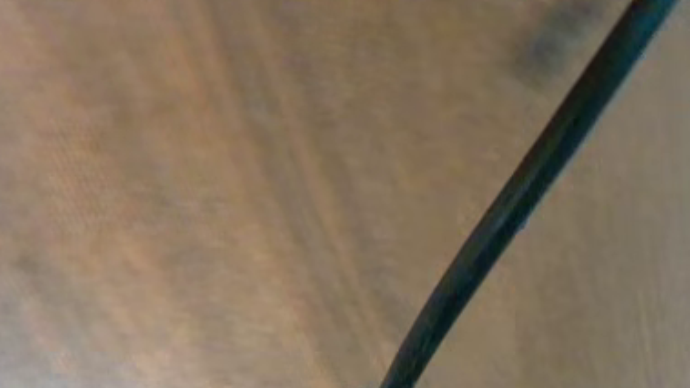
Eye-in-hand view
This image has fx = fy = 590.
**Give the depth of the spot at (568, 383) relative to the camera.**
34.1 centimetres.

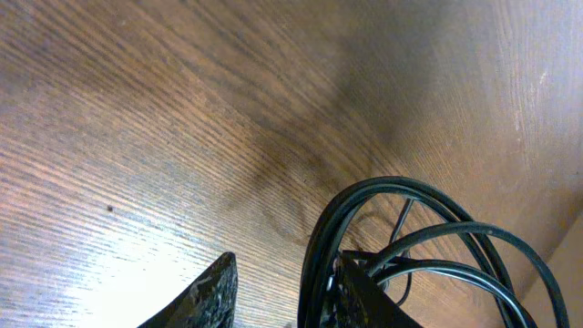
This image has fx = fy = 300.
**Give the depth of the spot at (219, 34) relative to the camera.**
11.3 centimetres.

